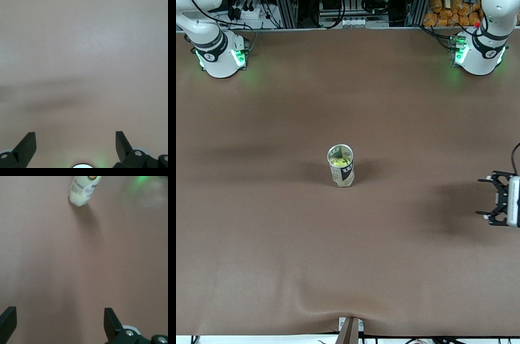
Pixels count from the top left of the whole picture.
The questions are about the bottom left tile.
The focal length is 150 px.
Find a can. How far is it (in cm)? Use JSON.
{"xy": [86, 185], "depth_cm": 43.4}
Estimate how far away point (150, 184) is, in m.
0.777
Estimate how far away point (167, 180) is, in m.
0.874
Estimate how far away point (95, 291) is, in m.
0.383
